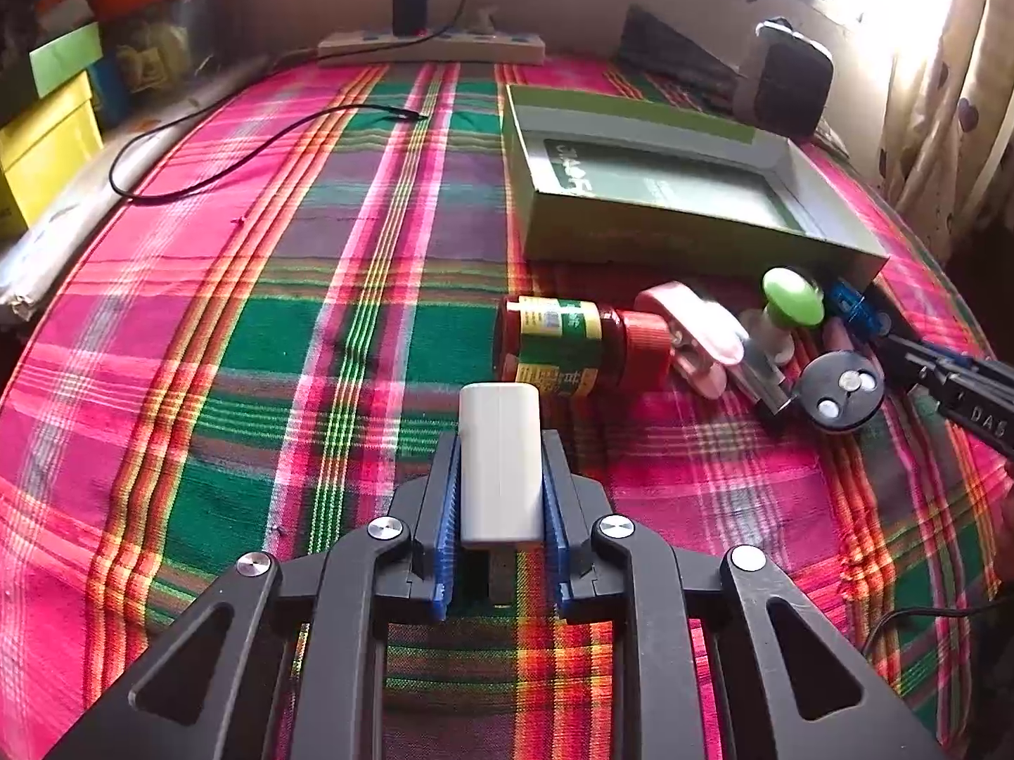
Query: Is the white rectangular plastic charger block at (501, 430) located up or down from the green box at (614, 179), as seen in the picture?
Result: Down.
Query: The white rectangular plastic charger block at (501, 430) is staying where it is; to get the green box at (614, 179) there, must it go farther from the camera or closer to it?
Result: Closer.
Query: Estimate the width of the white rectangular plastic charger block at (501, 430): is it below 45 millimetres?
Result: Yep.
